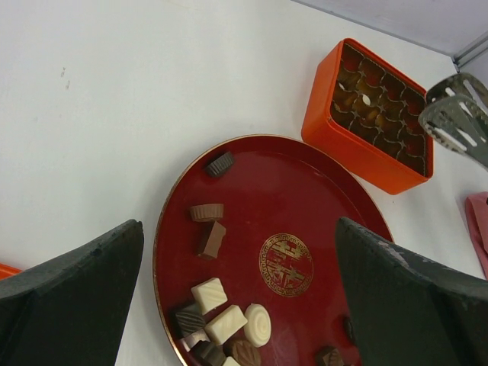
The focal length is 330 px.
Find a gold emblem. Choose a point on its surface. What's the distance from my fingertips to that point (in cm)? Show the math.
Where the fingertips would meet: pixel (237, 225), depth ~ 14.9 cm
Gold emblem: pixel (285, 255), depth ~ 36.9 cm
Forward = object depth - fingertip depth = 36.9 - 14.9 = 22.0 cm
Right of the fingertips ~ 5.0 cm
Down from the fingertips ~ 6.1 cm
Straight-line distance = sqrt(forward**2 + right**2 + down**2) = sqrt(22.0**2 + 5.0**2 + 6.1**2) = 23.4 cm
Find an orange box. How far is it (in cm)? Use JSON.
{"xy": [364, 159], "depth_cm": 44.3}
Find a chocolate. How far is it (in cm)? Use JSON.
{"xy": [211, 351], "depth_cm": 28.1}
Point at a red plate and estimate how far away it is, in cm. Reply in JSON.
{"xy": [285, 191], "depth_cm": 40.4}
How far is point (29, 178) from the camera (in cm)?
29.2
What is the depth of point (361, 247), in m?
0.115
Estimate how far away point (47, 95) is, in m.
0.327
